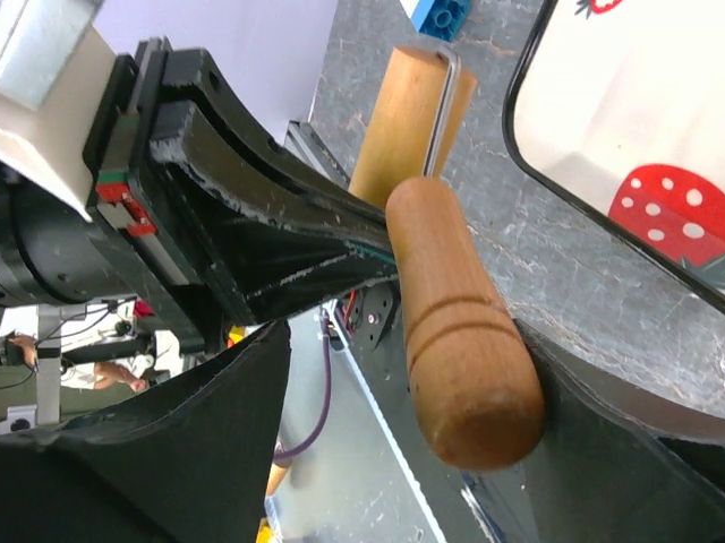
quick q: pixel 460,71 under 400 mm from the cam? Return a boolean. True
What's the distance to pixel 536,84 from the camera position in millimetres? Digits only. 290
Estimate the camera's range to pixel 233,312. Report lengths in millimetres. Digits only. 203
Tell me the distance from the camera to pixel 114,180. Report lengths in millimetres. Digits only. 131
